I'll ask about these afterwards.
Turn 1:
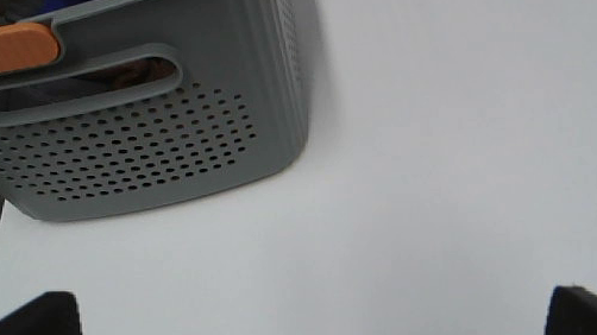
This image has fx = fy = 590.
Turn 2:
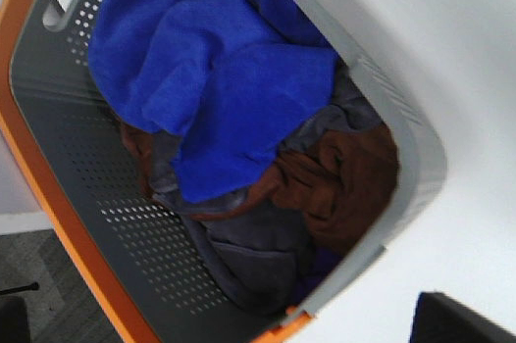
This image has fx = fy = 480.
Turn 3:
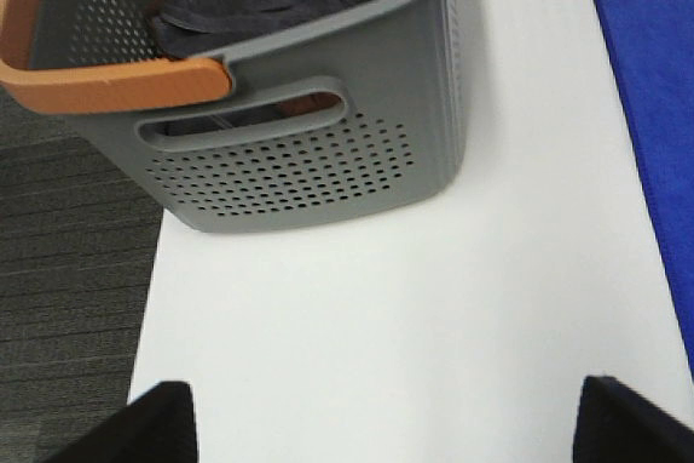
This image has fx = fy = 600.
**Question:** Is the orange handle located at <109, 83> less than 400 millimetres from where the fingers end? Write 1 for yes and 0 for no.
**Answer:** 1

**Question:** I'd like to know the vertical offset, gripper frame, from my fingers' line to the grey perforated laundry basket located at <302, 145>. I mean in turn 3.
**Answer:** Up 11 millimetres

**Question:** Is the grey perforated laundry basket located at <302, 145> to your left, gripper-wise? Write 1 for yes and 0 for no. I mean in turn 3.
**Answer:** 1

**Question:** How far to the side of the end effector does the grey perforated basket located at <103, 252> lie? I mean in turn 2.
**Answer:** Left 97 millimetres

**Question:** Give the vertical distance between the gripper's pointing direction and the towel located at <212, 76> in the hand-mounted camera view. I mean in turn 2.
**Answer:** Up 22 millimetres

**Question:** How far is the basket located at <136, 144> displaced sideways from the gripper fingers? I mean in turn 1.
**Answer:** Left 109 millimetres

